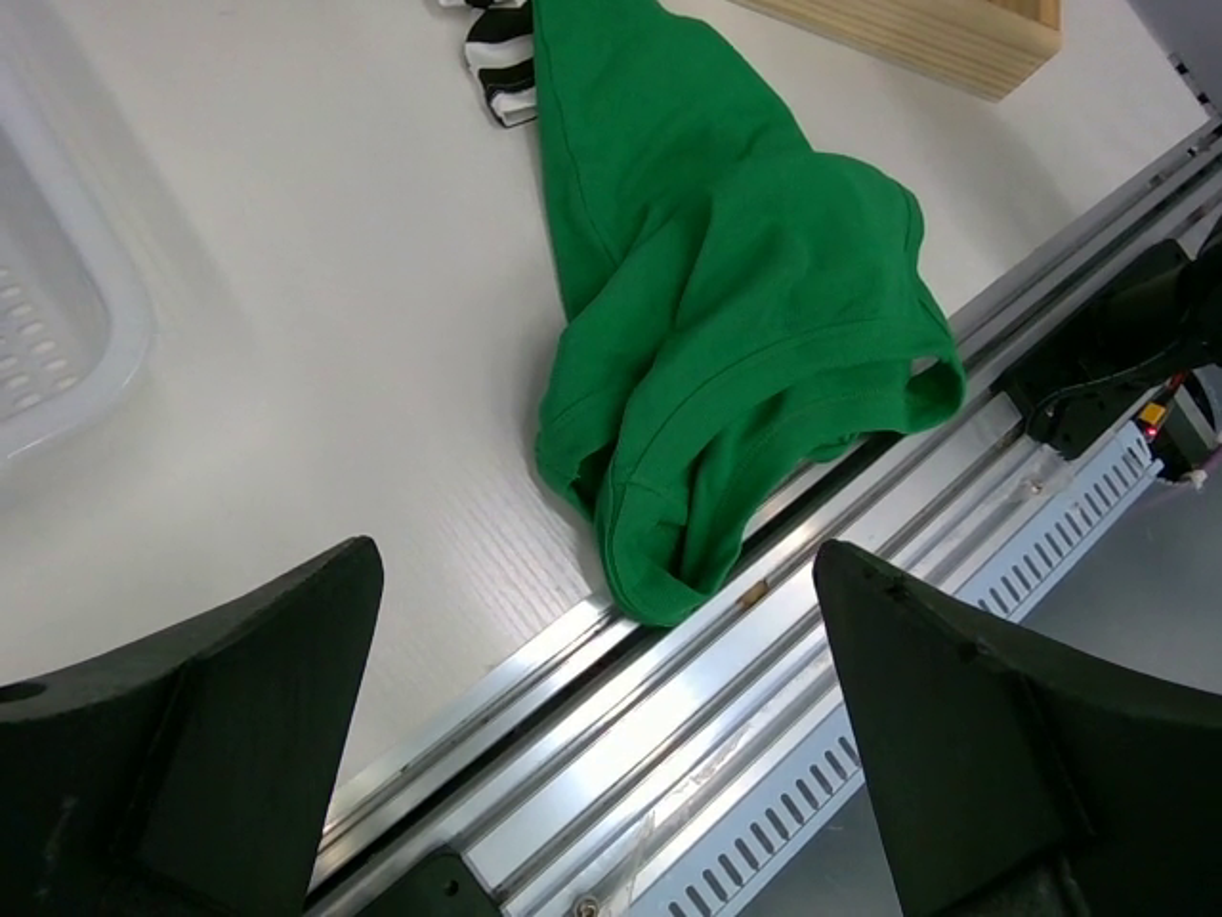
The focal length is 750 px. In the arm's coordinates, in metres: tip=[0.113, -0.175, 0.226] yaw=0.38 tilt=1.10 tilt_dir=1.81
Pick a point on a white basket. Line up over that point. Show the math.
White basket: at (52, 297)
Going straight down, the gripper lands at: (483, 600)
Gap right in the image: about -0.197 m
Gap up in the image: about 0.128 m
Image right, in the arm's axes = (cos(yaw), sin(yaw)) = (cos(0.38), sin(0.38)) = (0.929, 0.371)
Image up, in the arm's axes = (-sin(yaw), cos(yaw)) = (-0.371, 0.929)
Move = gap right * image right + gap up * image up = -0.197 * (0.929, 0.371) + 0.128 * (-0.371, 0.929) = (-0.231, 0.046) m
Target = tip + move = (0.113, -0.175) + (-0.231, 0.046) = (-0.118, -0.129) m
Length of the move = sqrt((-0.231)^2 + 0.046^2) = 0.236 m
Lined up before the move (within 0.02 m)? 0.236 >= 0.02, so no
